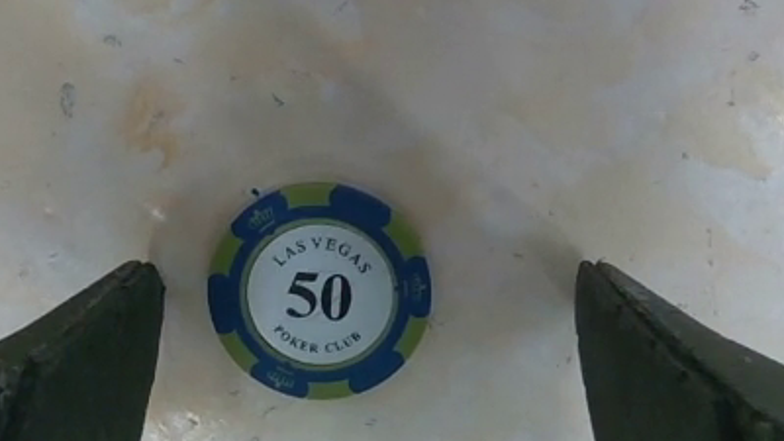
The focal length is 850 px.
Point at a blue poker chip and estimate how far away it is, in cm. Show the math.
Pixel: (320, 285)
Opposite edges: (208, 290), (430, 290)
Size in pixels = 430 - 208 = 222 px
Physical size ≈ 4.0 cm
Distance from the camera = focal length · physical size / size in pixels = 850 · 4.0 / 222 = 15.3 cm
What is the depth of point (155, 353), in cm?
14.3
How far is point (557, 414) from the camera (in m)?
0.157
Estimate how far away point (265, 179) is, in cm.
15.1
